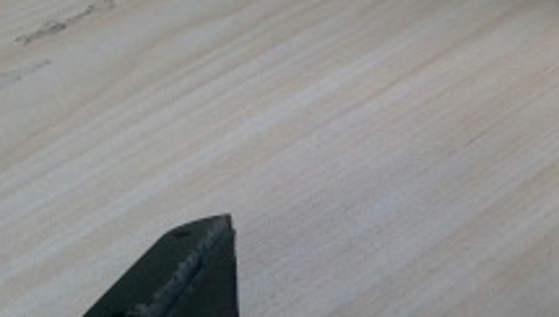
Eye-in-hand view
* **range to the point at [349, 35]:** 17.1 centimetres
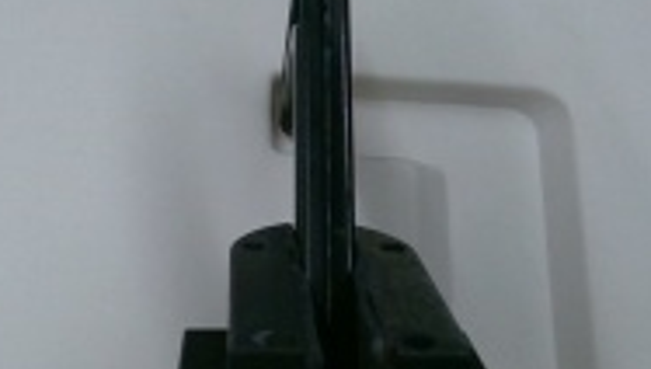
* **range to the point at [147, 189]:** 12.4 centimetres
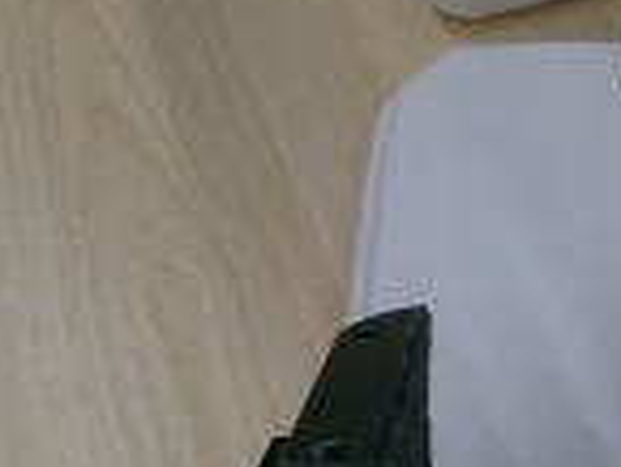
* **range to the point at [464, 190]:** 18.6 centimetres
